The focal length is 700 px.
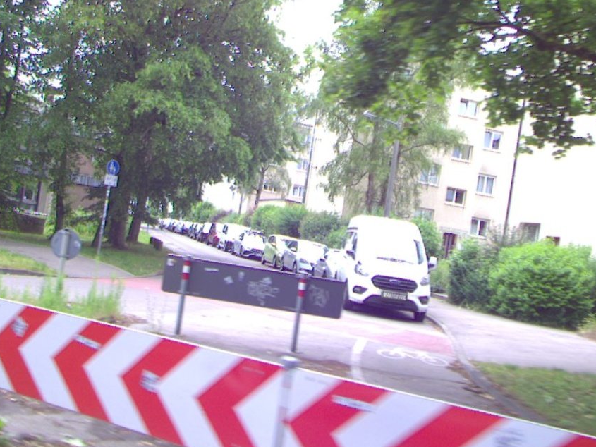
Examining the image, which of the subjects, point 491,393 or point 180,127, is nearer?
point 491,393

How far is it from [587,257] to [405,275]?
7491 mm

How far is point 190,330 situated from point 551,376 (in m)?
5.01

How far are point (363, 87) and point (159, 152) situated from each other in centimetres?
1190

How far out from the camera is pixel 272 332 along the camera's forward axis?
1103 centimetres

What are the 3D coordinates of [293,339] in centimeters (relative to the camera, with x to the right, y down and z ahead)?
(-7, 172, 1068)

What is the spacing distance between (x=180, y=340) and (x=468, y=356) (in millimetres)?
4997

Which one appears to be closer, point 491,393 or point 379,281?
point 491,393

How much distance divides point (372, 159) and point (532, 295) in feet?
71.1

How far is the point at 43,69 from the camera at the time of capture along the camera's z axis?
68.2 feet

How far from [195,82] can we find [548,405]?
16.8 metres

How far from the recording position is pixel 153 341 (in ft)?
28.3

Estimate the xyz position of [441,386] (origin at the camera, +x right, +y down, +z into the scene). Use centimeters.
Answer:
(175, 191, 847)

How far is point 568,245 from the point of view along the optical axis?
2077 cm

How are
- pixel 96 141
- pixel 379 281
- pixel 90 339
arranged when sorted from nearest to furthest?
1. pixel 90 339
2. pixel 379 281
3. pixel 96 141

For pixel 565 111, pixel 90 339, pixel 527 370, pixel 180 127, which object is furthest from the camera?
pixel 180 127

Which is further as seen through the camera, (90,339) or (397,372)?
(397,372)

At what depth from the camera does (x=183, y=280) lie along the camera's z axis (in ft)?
31.1

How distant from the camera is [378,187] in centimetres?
3768

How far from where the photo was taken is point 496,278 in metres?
19.8

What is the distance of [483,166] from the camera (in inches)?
1867

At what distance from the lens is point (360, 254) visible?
54.4ft

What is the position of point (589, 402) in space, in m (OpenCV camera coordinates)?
(3.20, 1.90, 7.65)
